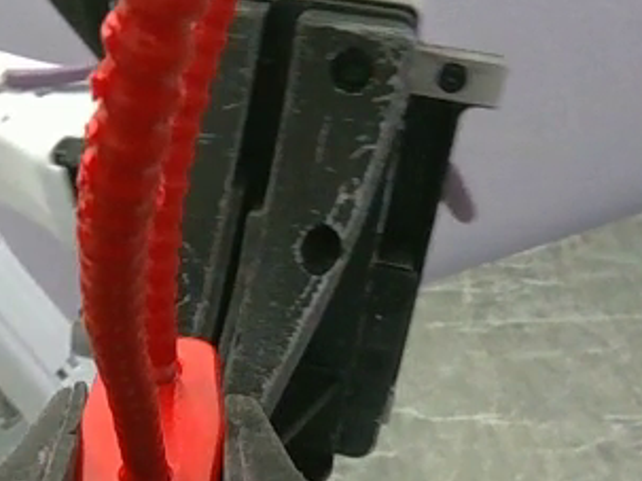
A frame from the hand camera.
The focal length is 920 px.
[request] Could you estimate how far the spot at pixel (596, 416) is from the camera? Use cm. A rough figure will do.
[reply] around 64 cm
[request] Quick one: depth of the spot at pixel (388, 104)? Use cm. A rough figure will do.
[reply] around 17 cm
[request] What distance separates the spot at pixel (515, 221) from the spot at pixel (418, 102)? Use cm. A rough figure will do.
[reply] around 66 cm
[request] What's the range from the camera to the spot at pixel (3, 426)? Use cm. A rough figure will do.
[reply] around 91 cm
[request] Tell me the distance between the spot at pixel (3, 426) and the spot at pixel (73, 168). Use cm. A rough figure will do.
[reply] around 67 cm
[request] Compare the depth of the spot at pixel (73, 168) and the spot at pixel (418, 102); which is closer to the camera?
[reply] the spot at pixel (418, 102)
